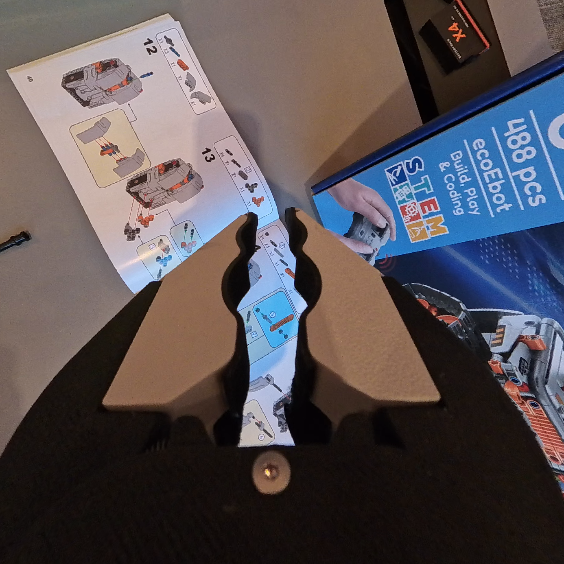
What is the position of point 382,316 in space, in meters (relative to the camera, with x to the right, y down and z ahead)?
(0.025, 0.008, 0.085)

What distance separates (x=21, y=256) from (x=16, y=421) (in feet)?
0.36

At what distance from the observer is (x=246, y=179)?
0.24 meters

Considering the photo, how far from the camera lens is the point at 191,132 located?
0.783 ft

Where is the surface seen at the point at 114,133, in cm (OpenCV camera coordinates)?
(-12.5, -11.3, 22.9)

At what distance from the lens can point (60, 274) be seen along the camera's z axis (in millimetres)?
230

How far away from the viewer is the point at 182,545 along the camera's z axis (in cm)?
4.8

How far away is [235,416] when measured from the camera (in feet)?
0.86

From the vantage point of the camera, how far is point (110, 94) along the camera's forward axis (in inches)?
8.95

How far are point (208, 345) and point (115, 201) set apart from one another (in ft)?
0.65

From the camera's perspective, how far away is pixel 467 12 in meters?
0.28

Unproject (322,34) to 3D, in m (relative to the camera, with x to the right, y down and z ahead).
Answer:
(0.035, -0.220, 0.264)

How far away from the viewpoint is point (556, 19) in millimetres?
1195

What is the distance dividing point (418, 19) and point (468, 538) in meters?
0.39

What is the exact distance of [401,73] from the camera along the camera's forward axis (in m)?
0.28

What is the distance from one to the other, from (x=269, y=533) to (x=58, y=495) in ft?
0.11
